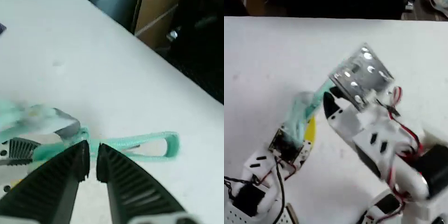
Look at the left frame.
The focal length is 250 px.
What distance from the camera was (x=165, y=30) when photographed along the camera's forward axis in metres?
1.497

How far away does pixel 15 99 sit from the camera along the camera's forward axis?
434 millimetres

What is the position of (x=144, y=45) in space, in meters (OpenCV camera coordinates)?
(0.074, -0.153, 0.580)

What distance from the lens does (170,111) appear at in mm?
493

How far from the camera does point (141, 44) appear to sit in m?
0.582

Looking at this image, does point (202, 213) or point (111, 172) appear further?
point (202, 213)

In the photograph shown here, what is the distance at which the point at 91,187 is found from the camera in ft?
1.249

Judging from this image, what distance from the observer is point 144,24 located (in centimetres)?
123.4

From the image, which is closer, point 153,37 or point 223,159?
point 223,159

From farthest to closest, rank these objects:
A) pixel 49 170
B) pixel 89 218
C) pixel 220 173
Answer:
pixel 220 173
pixel 89 218
pixel 49 170

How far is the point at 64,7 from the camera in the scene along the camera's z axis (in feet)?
1.952

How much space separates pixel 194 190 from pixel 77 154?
34.7 centimetres

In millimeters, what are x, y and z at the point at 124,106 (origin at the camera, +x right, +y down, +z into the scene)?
(23, -11, 476)

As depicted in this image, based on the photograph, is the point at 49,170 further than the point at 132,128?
No

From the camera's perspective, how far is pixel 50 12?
1.890 feet

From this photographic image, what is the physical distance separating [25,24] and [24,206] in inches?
20.86

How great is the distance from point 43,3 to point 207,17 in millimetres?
384

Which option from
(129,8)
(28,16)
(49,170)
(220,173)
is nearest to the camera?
(49,170)

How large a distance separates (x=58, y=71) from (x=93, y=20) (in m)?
0.183

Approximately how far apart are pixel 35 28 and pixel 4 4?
0.102 metres

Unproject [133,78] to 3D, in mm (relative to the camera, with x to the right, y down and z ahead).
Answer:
(44, -69, 518)

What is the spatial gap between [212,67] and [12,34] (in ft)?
1.608

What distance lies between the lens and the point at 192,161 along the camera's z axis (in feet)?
1.454
